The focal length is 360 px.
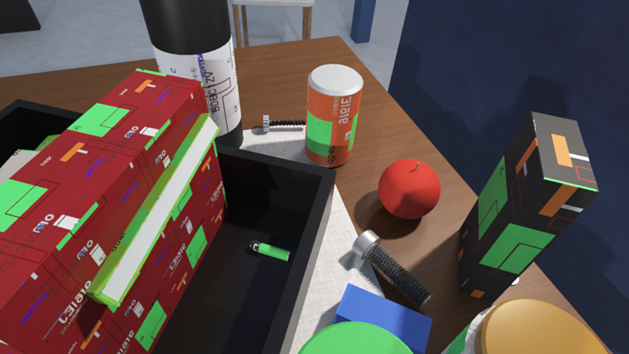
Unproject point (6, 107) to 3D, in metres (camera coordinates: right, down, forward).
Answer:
(-0.365, -0.082, 0.429)

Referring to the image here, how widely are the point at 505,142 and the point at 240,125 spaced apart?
0.447m

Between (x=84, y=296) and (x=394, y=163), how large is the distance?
326mm

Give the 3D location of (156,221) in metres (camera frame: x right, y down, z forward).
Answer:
(-0.112, 0.032, 0.257)

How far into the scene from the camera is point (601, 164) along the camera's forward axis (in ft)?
1.567

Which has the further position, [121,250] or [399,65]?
[399,65]

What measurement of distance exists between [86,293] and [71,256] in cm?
3.2

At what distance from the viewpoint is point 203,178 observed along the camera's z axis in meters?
0.347

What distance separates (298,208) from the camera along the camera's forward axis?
432 mm

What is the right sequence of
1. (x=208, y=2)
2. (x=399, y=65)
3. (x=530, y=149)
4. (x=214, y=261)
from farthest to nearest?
(x=399, y=65) → (x=214, y=261) → (x=208, y=2) → (x=530, y=149)

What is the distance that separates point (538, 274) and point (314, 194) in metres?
0.264

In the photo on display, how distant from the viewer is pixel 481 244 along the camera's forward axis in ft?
1.127

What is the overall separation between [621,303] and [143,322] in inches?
23.49

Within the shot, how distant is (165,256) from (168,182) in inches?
3.08

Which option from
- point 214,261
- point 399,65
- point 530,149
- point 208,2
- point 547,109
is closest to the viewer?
point 530,149

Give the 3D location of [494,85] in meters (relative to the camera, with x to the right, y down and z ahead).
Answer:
(0.307, -0.156, 0.615)

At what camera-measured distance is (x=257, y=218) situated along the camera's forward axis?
428mm

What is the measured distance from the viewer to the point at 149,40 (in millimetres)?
2399

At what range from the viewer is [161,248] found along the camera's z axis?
0.298m

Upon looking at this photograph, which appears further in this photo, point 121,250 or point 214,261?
point 214,261

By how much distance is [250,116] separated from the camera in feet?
1.849

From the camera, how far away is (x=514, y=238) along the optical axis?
30.2 cm
